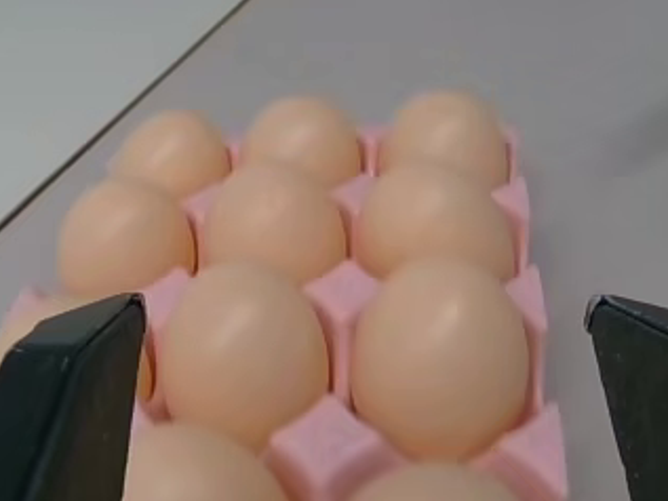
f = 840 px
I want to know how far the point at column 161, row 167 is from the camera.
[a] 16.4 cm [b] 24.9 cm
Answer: b
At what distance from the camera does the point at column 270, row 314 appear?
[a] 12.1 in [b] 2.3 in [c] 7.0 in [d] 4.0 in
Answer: c
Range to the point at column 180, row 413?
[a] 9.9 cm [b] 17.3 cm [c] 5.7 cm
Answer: b
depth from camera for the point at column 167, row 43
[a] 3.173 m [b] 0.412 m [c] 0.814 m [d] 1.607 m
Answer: b
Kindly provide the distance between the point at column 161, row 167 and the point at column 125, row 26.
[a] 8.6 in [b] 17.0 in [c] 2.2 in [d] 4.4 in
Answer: a
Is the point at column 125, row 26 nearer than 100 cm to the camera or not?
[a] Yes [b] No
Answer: a
